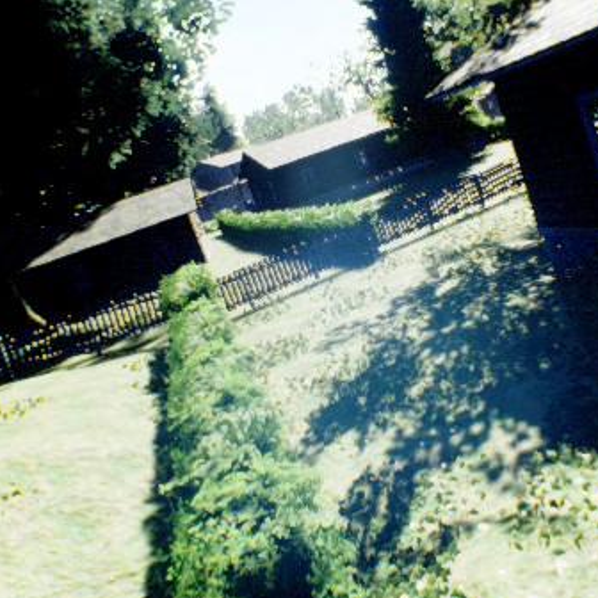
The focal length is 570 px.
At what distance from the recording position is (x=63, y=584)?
7.34m

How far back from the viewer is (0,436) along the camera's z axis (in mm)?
10721

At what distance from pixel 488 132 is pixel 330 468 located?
49.1 metres

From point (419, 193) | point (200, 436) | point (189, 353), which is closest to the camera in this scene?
point (200, 436)

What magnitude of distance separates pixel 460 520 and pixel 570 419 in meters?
2.04

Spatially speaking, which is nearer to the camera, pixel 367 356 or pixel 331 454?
pixel 331 454

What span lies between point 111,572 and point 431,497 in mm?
4013

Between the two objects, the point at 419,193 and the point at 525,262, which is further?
the point at 419,193

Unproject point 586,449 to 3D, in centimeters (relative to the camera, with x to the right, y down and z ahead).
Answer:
(323, 165, 641)

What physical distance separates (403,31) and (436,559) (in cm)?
4275

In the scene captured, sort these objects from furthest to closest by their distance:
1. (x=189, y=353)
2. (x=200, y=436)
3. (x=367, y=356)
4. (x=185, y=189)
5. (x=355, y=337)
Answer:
(x=185, y=189)
(x=355, y=337)
(x=367, y=356)
(x=189, y=353)
(x=200, y=436)

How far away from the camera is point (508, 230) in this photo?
1710 cm

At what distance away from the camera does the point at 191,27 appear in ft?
94.6

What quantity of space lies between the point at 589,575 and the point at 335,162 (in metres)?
44.2

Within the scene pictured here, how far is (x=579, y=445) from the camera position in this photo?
6.54m

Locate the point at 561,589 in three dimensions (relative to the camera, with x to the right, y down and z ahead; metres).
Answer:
(1.96, 2.12, 4.39)

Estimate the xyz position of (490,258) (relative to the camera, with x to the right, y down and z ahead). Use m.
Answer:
(5.15, -1.11, 14.89)

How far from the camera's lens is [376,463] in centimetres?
784

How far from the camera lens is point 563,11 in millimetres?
9139

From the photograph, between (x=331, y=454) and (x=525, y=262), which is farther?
(x=525, y=262)

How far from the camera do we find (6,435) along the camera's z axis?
10795 mm

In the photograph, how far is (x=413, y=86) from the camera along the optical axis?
138 ft

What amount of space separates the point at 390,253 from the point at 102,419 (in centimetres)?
1161
